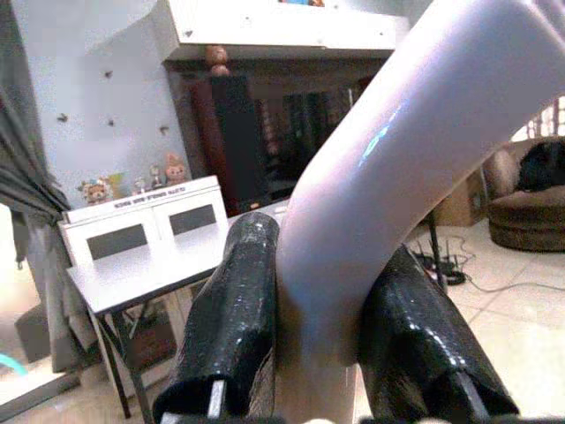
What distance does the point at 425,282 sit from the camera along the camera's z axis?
0.067m

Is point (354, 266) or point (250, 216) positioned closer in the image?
point (354, 266)

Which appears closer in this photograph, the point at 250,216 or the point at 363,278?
the point at 363,278

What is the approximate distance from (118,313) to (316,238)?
99.6cm

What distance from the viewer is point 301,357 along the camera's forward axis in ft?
0.237

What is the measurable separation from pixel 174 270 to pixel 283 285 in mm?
1003

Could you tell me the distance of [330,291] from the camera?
65 mm

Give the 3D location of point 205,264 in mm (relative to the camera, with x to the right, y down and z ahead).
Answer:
(-211, 160, 1007)

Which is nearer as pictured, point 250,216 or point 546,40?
point 546,40

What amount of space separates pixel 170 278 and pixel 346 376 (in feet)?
3.115

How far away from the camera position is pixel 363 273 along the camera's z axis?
2.50 inches

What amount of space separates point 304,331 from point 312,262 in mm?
16

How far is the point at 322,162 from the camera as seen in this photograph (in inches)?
2.53

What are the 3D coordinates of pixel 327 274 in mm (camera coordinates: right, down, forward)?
(8, 12, 64)

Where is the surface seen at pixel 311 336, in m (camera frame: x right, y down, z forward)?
(0.006, 0.025, 0.070)

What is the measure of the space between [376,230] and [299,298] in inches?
0.76

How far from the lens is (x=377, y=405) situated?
0.213 ft

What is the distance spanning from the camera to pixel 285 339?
0.237ft

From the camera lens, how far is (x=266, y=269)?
0.067m

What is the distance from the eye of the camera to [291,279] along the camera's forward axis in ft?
0.220
